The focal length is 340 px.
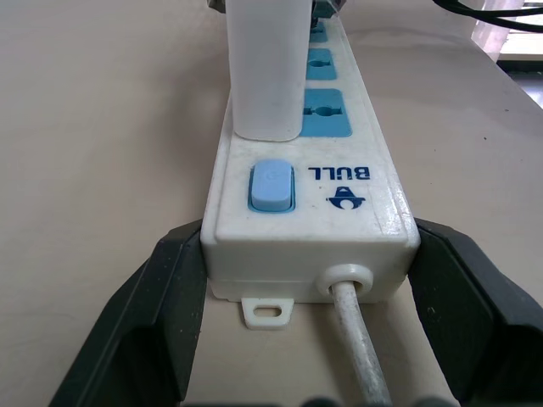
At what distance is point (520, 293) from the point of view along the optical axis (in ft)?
0.203

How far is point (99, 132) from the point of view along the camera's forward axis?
0.163 m

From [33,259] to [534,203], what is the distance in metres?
0.192

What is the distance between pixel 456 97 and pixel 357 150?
12.5cm

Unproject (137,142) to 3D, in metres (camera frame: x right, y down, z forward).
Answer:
(-0.063, -0.029, 0.158)

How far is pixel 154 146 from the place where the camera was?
6.17 inches

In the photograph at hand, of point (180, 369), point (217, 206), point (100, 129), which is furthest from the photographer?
point (100, 129)

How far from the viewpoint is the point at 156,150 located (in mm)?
155

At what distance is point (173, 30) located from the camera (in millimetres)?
248

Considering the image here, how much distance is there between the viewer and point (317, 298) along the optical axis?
10.3cm

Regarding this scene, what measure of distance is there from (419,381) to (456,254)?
4.1cm

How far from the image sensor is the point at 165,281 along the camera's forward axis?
2.64 inches

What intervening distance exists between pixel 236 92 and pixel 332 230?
0.050 m

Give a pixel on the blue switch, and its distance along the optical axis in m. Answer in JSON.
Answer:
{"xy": [272, 186], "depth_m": 0.092}

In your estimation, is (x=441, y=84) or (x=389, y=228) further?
(x=441, y=84)

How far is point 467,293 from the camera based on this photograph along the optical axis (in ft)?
0.215

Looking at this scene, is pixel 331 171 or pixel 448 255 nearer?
pixel 448 255

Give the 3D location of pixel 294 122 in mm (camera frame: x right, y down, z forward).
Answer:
(8, -27, 109)
